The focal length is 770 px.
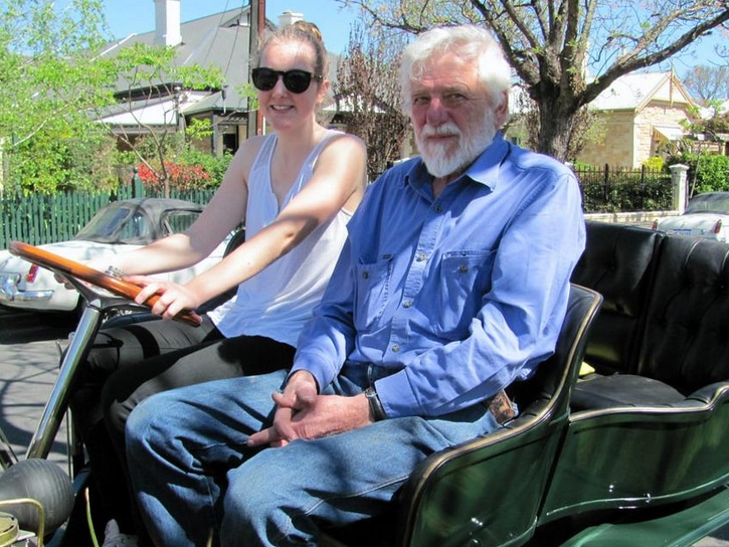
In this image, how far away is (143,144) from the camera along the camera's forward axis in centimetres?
2394

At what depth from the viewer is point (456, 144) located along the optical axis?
2343 millimetres

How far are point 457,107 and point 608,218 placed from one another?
20940 millimetres

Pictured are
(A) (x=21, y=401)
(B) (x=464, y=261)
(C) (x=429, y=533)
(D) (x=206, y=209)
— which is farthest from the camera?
(A) (x=21, y=401)

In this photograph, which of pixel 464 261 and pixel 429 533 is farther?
pixel 464 261

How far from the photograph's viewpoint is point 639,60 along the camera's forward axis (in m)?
9.70

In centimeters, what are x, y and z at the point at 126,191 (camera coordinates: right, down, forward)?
(-469, -161, 1511)

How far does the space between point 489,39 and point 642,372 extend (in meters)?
1.79

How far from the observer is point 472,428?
2.11m

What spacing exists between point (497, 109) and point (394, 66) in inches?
760

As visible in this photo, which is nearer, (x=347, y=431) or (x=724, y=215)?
(x=347, y=431)

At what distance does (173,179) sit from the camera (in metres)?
18.2

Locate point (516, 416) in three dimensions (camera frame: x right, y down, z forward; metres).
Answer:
(0.44, 0.41, 2.22)

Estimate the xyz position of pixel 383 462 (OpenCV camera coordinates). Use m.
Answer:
(0.05, 0.48, 1.96)

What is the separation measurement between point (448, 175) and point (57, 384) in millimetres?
1312

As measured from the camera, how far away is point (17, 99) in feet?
46.6

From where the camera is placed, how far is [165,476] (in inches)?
81.1

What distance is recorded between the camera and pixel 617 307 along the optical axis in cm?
349

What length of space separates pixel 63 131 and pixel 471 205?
1449 centimetres

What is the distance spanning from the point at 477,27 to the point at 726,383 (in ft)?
4.67

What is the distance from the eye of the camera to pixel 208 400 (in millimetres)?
2180

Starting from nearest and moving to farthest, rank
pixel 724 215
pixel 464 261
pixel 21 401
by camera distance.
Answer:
pixel 464 261
pixel 21 401
pixel 724 215

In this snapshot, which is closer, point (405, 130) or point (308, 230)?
point (308, 230)
